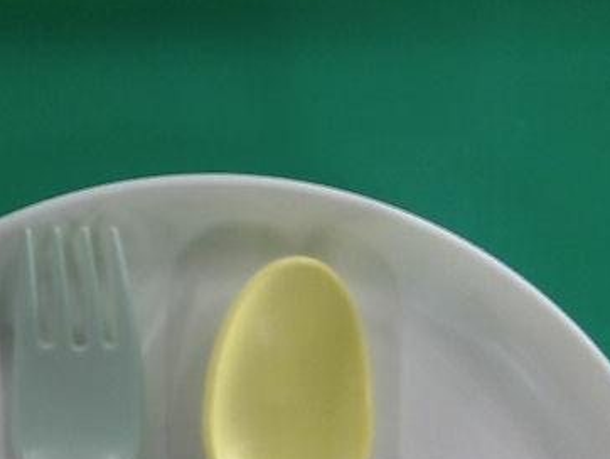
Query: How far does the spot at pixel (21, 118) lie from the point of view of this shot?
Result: 15.4 cm
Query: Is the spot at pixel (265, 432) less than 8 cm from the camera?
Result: nope
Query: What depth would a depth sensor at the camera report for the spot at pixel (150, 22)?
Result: 15.7 cm
